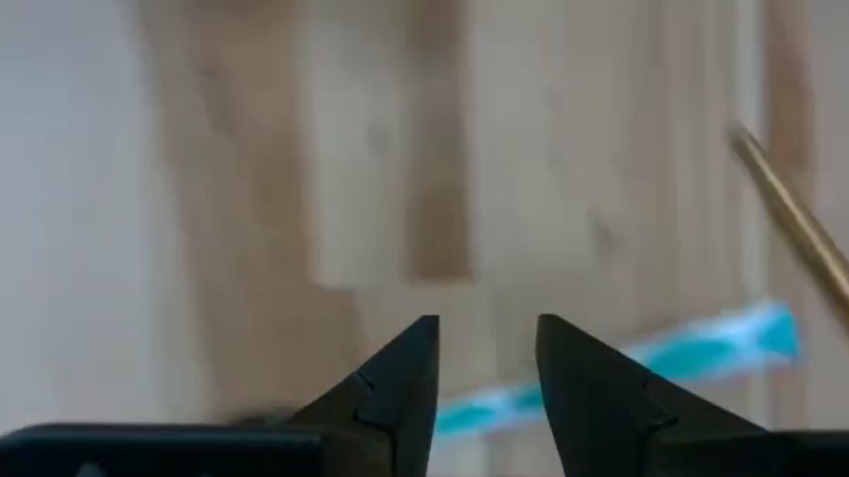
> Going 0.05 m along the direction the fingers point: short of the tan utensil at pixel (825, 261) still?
No.
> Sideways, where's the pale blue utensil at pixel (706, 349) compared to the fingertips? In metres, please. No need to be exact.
right 0.06
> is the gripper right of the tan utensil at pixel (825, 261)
No.
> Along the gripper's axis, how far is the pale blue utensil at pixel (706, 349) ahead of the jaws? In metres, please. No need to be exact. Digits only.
0.02
